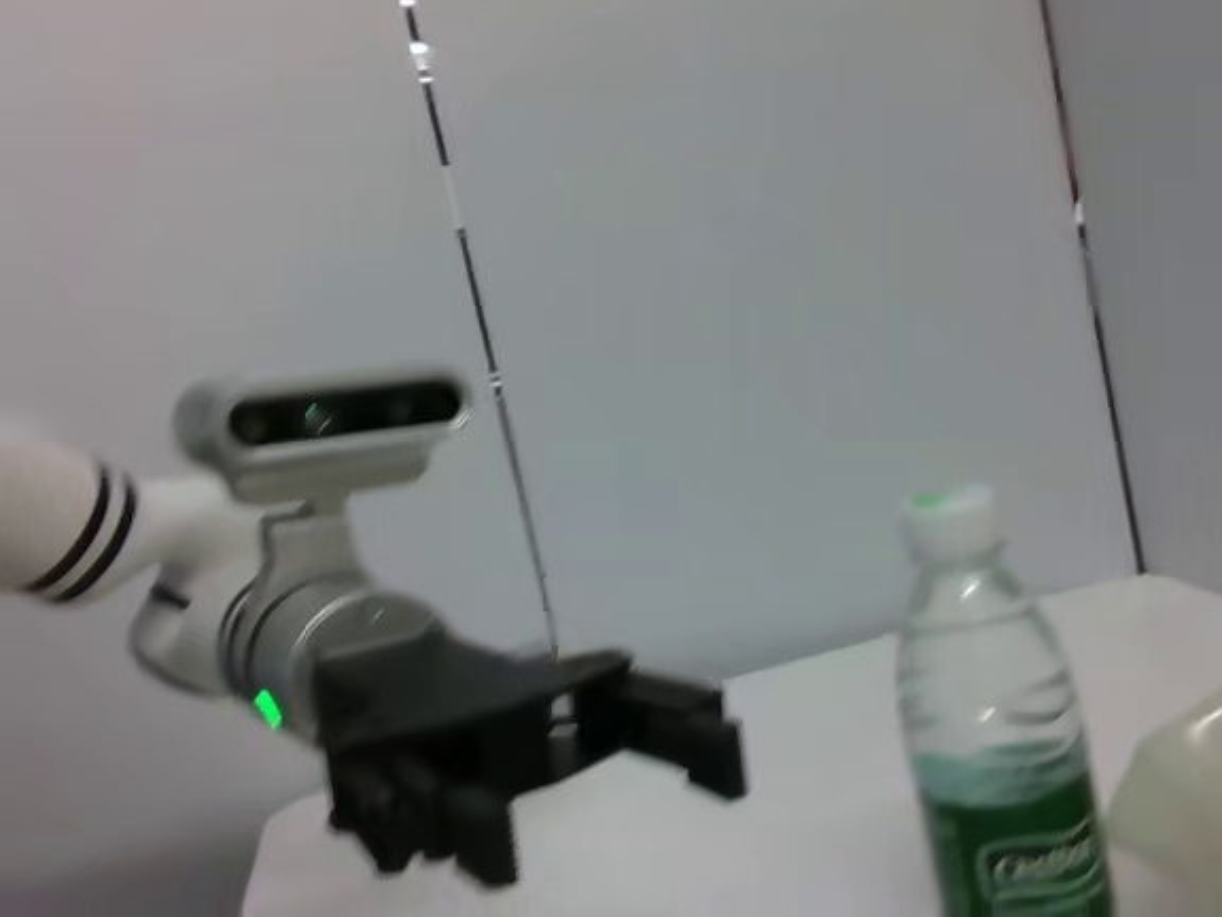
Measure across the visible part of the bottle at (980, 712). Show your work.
True size ≈ 5.6 cm
Edges: (905, 728), (1073, 694)
Size in the image = sqrt((1073 - 905)^2 + (728 - 694)^2) = 171 px
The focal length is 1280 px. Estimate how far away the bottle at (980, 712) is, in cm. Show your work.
Distance = focal length * true size / size in the image = 1280 * 5.6 / 171 = 41.9 cm
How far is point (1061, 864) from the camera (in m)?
0.416
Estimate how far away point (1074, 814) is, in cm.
41.8
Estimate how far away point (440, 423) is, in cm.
45.7
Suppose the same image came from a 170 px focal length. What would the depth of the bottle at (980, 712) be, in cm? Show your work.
Distance = focal length * true size / size in the image = 170 * 5.6 / 171 = 5.6 cm
